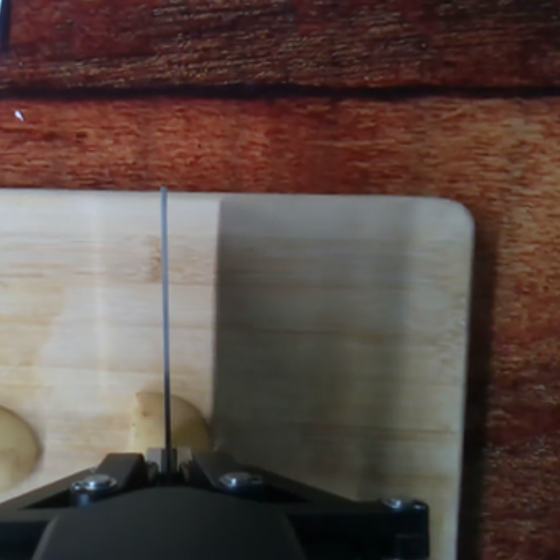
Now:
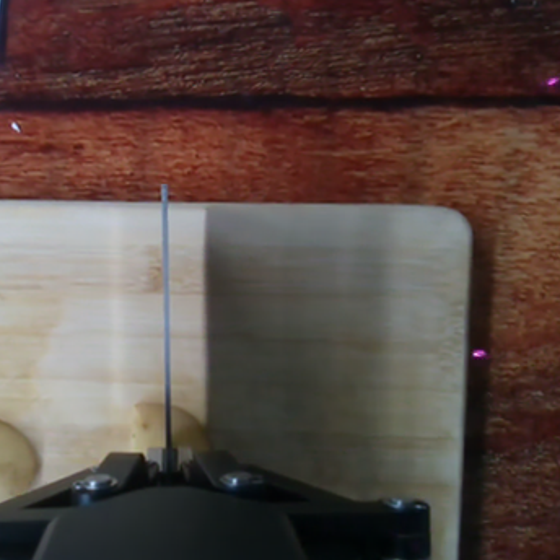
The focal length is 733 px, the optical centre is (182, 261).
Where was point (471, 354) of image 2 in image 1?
[471, 346]
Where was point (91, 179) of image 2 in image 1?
[94, 168]
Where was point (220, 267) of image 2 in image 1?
[224, 258]
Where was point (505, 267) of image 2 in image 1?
[508, 260]
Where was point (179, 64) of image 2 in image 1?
[183, 52]
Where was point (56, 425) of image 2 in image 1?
[58, 412]
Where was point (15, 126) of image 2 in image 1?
[18, 114]
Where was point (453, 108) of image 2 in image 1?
[458, 98]
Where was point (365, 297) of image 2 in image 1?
[366, 288]
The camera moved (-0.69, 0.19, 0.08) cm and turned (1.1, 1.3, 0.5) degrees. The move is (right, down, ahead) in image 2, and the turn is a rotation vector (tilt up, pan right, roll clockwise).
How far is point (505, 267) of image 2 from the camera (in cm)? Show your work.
Match in image 1: (508, 260)
Lens distortion: small
Corrected for the turn = (508, 260) rotated by (-1.1, -1.3, -0.5) degrees = (488, 271)
Disparity in x = 488 - 505 = -17 px
Pixels from centre = 488 - 182 = 306 px
Depth = (focal length * move right - pixels from centre * move ahead) / disparity = (733 * (-0.69) - 306 * 0.08) / (-17) = (-505.77 - 24.48) / (-17) = -530.25 / (-17) = 31.2 cm
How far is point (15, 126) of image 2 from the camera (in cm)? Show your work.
Match in image 1: (18, 114)
Lens distortion: small
Corrected for the turn = (18, 114) rotated by (-1.1, -1.3, -0.5) degrees = (0, 129)
Disparity in x = 0 - 15 = -15 px
Pixels from centre = 0 - 182 = -182 px
Depth = (focal length * move right - pixels from centre * move ahead) / disparity = (733 * (-0.69) - (-182) * 0.08) / (-15) = (-505.77 - (-14.56)) / (-15) = -491.21 / (-15) = 32.7 cm
